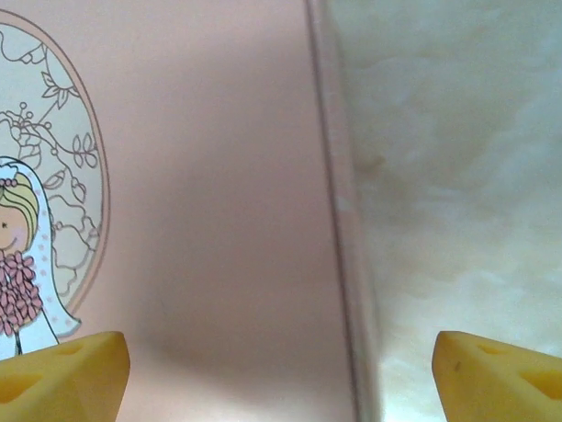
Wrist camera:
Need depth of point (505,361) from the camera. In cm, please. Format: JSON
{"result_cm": 7.3}

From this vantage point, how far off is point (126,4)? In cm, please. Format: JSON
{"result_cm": 10.2}

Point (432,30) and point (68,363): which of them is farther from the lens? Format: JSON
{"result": "point (432,30)"}

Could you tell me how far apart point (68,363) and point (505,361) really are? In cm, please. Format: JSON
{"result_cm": 8.9}

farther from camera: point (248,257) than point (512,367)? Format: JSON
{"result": true}

